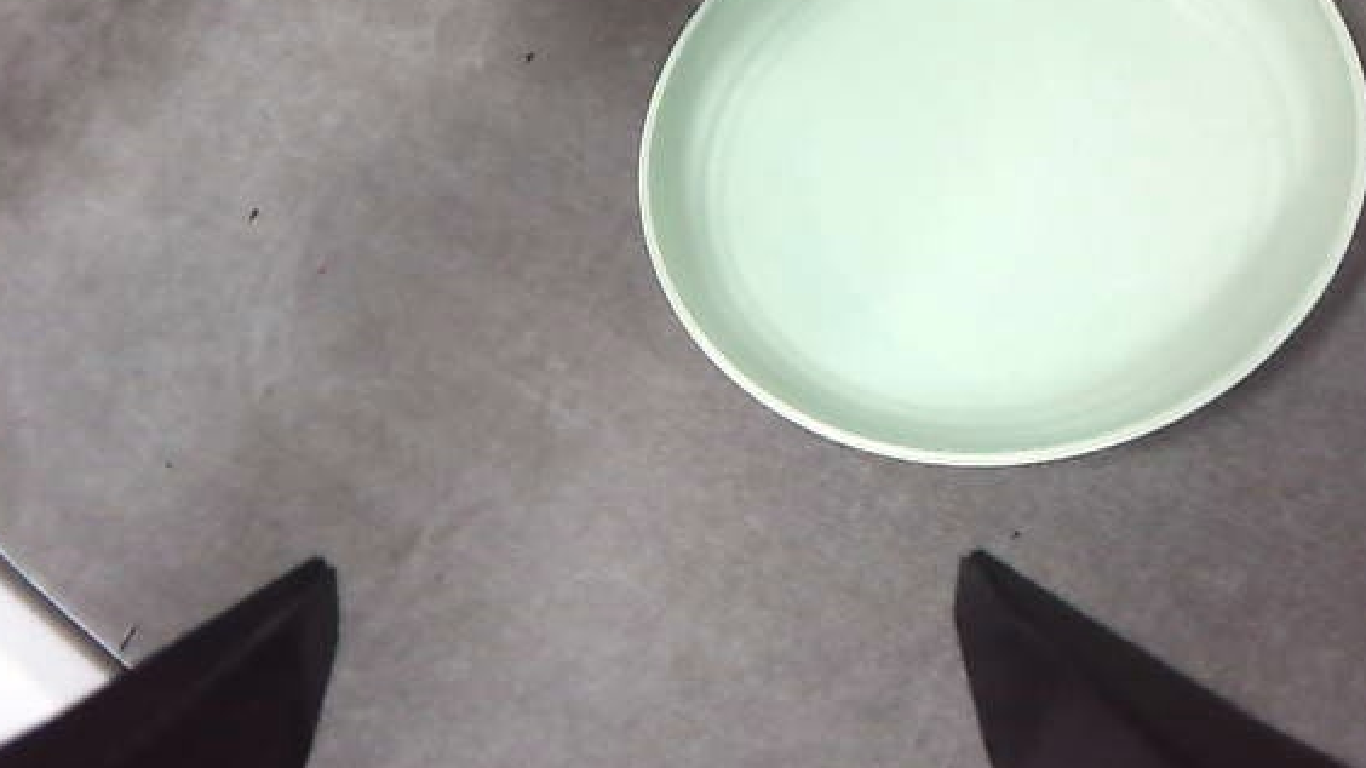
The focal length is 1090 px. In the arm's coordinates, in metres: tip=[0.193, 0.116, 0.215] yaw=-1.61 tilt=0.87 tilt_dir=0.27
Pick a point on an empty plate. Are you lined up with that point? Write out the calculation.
Empty plate: pixel (1011, 151)
Spot straight below the gripper: (893, 746)
Offset right in the picture ≈ 0.052 m
Offset up in the picture ≈ 0.169 m
Picture right, in the arm's axes = (cos(yaw), sin(yaw)) = (cos(-1.61), sin(-1.61)) = (-0.039, -0.999)
Picture up, in the arm's axes = (-sin(yaw), cos(yaw)) = (0.999, -0.039)
Move = offset right × picture right + offset up × picture up = 0.052 × (-0.039, -0.999) + 0.169 × (0.999, -0.039) = (0.167, -0.059) m
Target = tip + move = (0.193, 0.116) + (0.167, -0.059) = (0.360, 0.057) m
Distance to move = √(0.167² + (-0.059)²) = 0.177 m
Lined up (within 0.02 m)? 0.177 ≥ 0.02, so no
